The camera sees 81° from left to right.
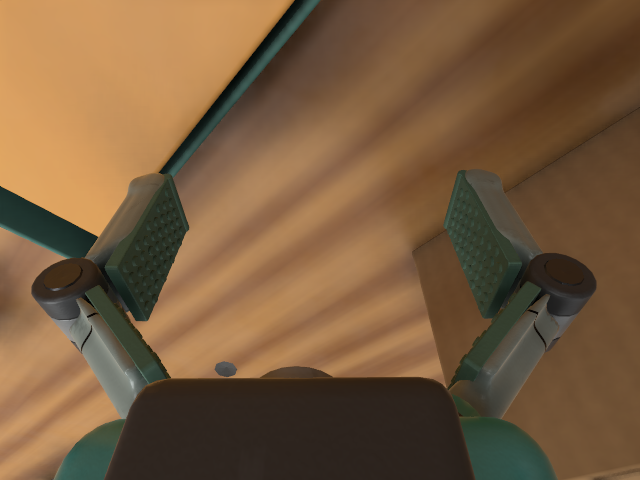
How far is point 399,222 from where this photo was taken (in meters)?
0.215

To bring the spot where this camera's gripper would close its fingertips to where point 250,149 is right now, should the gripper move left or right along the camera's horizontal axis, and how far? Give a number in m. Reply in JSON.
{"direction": "left", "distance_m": 0.032}

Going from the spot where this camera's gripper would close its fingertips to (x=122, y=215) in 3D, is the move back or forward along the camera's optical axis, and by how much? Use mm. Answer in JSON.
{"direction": "back", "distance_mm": 25}

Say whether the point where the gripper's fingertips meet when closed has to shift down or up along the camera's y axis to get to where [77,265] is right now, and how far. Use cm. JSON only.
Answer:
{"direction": "down", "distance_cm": 2.1}

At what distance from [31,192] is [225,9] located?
0.111 meters

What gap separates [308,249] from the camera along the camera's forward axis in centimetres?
23.0

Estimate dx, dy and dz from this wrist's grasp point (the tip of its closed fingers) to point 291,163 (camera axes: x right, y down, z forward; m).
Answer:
(-0.013, -0.024, 0.053)

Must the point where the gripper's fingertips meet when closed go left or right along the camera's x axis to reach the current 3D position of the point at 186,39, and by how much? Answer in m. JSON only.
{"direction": "left", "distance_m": 0.039}

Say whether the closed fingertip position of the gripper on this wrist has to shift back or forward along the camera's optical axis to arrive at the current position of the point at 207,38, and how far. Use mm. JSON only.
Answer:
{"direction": "back", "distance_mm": 22}

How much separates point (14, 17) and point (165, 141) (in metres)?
0.052

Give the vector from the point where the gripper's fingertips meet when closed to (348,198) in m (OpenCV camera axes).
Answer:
(0.017, -0.008, 0.068)

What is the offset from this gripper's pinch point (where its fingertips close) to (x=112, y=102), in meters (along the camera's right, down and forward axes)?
(-0.069, -0.032, -0.008)

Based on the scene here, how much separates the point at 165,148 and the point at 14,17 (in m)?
0.054

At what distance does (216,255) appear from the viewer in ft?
0.766

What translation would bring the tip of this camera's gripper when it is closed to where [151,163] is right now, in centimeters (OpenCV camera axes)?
(-6.3, -1.4, 0.8)

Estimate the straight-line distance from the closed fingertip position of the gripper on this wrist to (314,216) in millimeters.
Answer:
76

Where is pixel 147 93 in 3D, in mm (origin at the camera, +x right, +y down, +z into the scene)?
(-58, -49, 125)

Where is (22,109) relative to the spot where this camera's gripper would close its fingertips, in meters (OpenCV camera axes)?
(-0.101, -0.030, -0.007)

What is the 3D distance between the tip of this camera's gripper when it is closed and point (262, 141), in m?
0.061

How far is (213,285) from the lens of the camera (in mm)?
253
